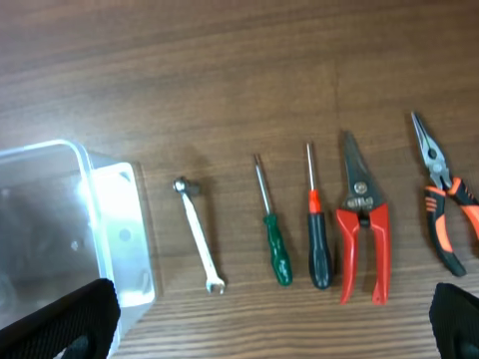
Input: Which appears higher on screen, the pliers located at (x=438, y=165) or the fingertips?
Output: the pliers located at (x=438, y=165)
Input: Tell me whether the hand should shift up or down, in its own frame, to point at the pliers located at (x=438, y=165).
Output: down
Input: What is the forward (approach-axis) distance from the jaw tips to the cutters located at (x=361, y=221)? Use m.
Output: 0.202 m
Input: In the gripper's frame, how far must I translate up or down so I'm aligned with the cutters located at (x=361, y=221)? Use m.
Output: 0.101 m down
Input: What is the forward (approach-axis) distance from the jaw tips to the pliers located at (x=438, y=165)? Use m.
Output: 0.220 m
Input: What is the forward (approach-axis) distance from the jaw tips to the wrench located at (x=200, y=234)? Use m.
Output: 0.207 m
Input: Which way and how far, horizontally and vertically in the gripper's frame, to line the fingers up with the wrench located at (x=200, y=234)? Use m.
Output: 0.077 m left, 0.121 m down
